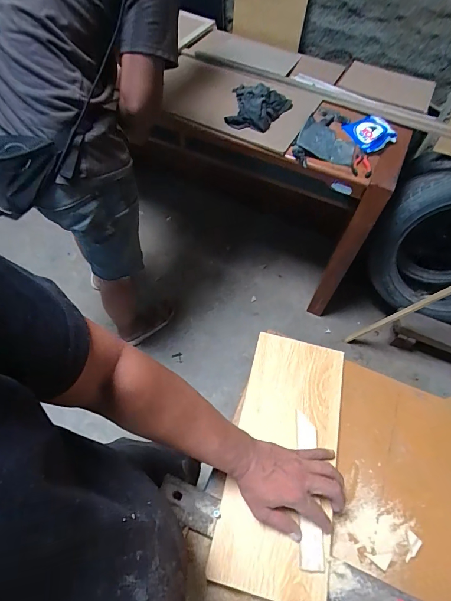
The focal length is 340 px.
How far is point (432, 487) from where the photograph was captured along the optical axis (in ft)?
1.748

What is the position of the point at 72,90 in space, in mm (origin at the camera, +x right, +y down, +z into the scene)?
(-282, -388, 633)

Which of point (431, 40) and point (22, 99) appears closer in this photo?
point (22, 99)

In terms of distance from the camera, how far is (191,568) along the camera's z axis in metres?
0.470

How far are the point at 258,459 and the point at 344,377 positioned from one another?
0.233 metres

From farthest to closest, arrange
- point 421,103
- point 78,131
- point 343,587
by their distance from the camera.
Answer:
1. point 421,103
2. point 78,131
3. point 343,587

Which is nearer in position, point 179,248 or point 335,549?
point 335,549

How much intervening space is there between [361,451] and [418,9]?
1.624 m

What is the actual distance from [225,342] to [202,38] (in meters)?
1.216

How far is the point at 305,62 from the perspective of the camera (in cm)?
129.6

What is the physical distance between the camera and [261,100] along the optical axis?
1.054 m

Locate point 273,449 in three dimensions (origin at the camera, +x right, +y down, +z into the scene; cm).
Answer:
(6.8, 21.1, 48.7)

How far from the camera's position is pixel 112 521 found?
0.238 m

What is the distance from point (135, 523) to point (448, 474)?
51.3 centimetres

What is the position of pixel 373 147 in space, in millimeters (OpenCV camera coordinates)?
(447, -462, 1035)

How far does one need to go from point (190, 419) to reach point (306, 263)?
1.519 metres

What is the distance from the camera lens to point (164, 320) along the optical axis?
1.489 meters

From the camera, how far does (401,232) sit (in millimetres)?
1287

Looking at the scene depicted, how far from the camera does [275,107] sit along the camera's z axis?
1091 mm

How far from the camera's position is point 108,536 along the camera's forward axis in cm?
23.1

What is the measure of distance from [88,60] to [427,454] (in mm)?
911

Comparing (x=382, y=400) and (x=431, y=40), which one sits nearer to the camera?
(x=382, y=400)

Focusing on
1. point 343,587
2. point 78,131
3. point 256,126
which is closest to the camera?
point 343,587
